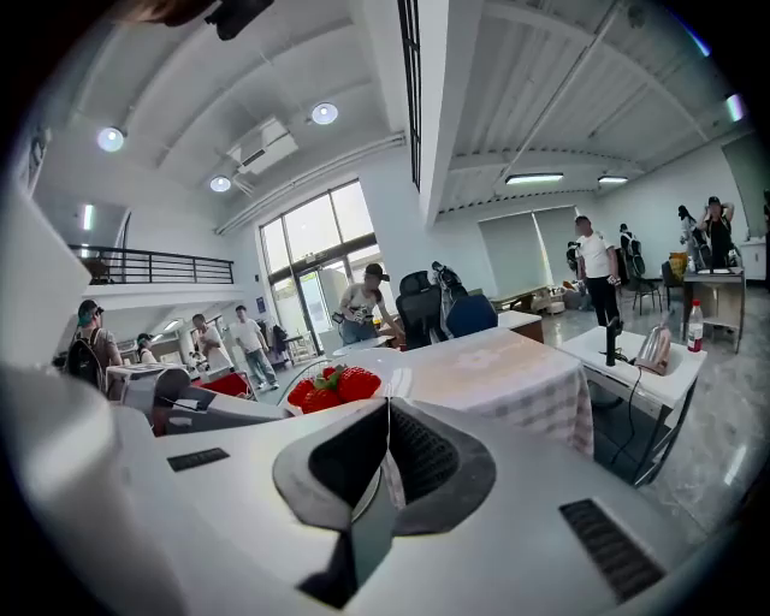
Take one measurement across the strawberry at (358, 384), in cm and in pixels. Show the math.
Physical size ≈ 4.0 cm
Edges: (337, 384), (379, 384)
Size in pixels = 379 − 337 = 42 px
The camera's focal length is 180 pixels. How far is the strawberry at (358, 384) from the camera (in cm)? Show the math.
Depth = focal length × physical size / size in pixels = 180 × 4.0 / 42 = 17.1 cm
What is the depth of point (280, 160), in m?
3.600
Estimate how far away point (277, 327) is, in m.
4.495
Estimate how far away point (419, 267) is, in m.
4.132
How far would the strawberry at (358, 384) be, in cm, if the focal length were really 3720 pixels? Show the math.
Depth = focal length × physical size / size in pixels = 3720 × 4.0 / 42 = 354.3 cm
